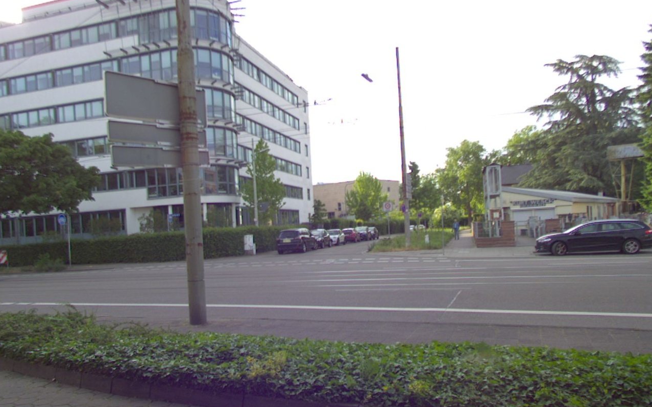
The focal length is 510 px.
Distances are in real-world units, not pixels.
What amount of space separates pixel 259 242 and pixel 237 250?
255 centimetres

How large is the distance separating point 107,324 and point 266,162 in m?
32.2

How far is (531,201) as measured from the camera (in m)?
43.1

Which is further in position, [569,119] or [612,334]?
[569,119]

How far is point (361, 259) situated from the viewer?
26.7 metres

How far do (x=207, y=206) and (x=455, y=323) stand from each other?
34568 millimetres

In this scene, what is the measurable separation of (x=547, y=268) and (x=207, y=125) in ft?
40.7

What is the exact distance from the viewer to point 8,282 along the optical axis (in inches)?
953

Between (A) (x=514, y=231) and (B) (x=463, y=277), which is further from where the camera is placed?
(A) (x=514, y=231)

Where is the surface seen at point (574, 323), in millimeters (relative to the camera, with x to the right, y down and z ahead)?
(4137, 1955, 8642)

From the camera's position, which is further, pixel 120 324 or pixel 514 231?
pixel 514 231

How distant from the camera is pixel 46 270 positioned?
29.6 meters

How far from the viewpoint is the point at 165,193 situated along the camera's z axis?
44.4 metres

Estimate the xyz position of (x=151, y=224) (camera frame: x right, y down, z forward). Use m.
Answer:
(-13.48, 1.54, 38.57)

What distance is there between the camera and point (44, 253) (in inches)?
1347

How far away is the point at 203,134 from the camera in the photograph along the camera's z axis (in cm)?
984

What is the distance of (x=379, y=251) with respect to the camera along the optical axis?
3084 centimetres

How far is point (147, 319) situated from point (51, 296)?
787cm

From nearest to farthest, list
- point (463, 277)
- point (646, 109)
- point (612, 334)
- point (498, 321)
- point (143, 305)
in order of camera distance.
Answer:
point (612, 334) → point (498, 321) → point (143, 305) → point (463, 277) → point (646, 109)

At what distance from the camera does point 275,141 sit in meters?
61.7

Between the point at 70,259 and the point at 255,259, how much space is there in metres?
12.8

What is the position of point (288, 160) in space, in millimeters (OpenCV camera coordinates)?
(-4956, -5376, 65774)

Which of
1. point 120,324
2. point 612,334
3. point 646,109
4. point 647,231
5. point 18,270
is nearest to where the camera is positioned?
point 612,334
